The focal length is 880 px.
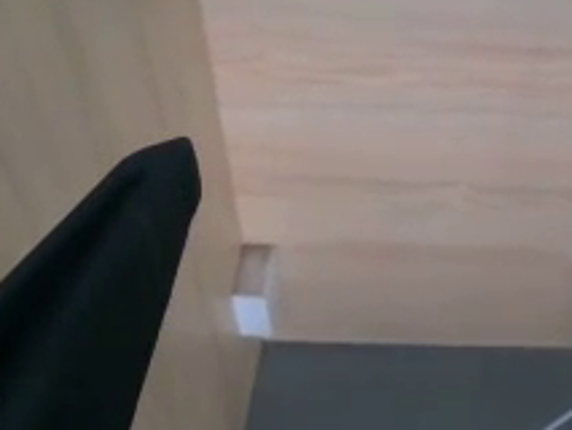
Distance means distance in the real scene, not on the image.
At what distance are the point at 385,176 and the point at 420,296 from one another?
0.723 ft

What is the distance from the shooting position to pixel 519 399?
1.120 meters

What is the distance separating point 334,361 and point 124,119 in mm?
609

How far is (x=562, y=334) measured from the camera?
1.149m

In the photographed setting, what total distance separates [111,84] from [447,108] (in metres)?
0.379

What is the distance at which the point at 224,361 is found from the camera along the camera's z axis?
1013 millimetres

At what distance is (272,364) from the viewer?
1190 mm

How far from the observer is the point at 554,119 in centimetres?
88.1

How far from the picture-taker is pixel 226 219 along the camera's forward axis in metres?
0.992

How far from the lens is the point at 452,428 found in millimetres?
1107

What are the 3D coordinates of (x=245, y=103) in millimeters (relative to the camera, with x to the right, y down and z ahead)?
(-35, -110, 914)

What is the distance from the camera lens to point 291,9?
82.4 cm

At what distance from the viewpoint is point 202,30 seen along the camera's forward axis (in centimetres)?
84.5

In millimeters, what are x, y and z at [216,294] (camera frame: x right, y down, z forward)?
(-67, 86, 973)

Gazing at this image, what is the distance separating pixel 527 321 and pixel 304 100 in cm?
45.8

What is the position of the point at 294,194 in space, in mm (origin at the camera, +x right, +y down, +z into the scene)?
(14, -20, 1003)
